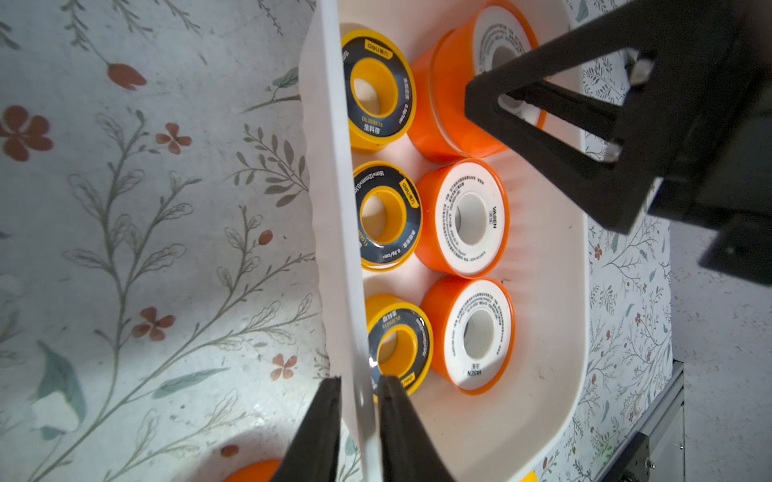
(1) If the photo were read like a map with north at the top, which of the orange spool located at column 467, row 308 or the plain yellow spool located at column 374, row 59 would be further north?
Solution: the plain yellow spool
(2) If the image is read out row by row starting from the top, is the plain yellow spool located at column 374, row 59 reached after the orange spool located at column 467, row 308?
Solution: no
